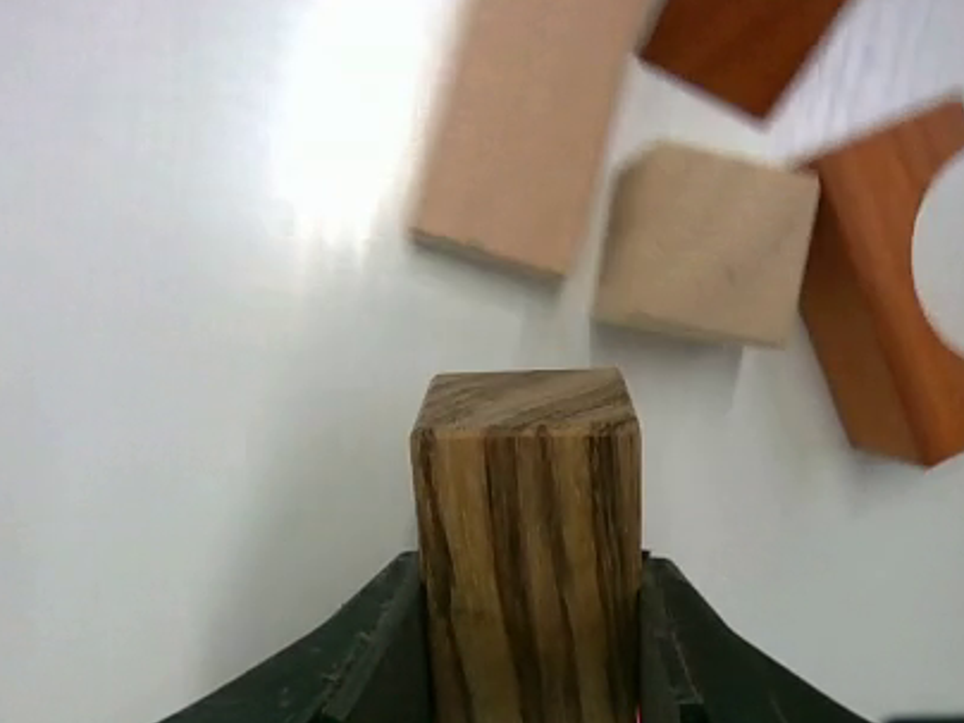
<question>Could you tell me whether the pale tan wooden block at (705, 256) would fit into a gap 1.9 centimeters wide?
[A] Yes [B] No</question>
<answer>B</answer>
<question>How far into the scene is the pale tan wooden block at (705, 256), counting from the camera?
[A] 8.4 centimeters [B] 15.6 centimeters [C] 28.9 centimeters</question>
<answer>B</answer>
